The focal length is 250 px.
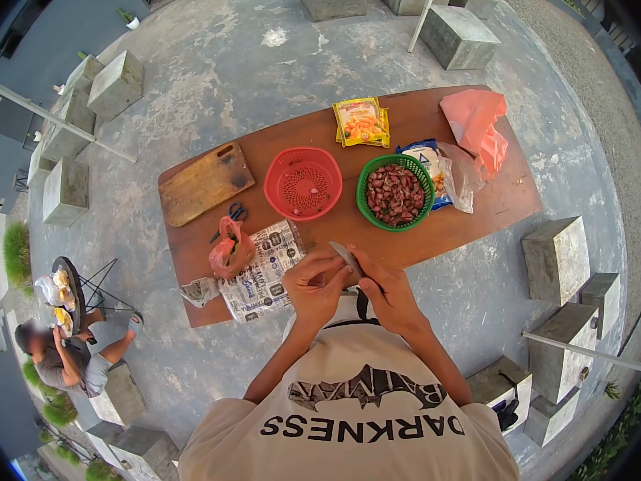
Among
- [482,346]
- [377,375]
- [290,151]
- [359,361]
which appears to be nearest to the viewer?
[377,375]

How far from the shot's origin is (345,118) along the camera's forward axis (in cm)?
74.9

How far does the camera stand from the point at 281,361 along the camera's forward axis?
369mm

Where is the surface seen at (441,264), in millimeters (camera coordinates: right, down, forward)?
(787, 158, 1466)

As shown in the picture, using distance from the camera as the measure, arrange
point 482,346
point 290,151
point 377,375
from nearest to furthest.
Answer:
1. point 377,375
2. point 290,151
3. point 482,346

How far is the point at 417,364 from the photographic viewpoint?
32.3cm

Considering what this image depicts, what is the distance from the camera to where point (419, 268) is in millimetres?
1475

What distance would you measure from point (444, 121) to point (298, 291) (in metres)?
0.83

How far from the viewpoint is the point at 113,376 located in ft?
4.18

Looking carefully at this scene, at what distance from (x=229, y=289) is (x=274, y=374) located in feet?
1.38

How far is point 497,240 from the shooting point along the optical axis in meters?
1.45

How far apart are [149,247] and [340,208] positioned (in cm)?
159.1

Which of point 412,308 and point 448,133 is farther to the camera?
point 448,133

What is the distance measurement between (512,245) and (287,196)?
1716 millimetres

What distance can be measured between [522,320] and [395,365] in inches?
78.15

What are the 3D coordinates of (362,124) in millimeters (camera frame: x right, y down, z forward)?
(139, -379, 739)

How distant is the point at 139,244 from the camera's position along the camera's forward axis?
61.15 inches

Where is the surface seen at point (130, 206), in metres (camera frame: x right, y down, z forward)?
(-1.586, -0.279, 1.587)

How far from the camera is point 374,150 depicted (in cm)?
78.8

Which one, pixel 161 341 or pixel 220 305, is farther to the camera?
pixel 161 341

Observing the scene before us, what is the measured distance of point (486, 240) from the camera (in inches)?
57.64

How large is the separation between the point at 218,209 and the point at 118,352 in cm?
165.6

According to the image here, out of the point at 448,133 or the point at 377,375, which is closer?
the point at 377,375
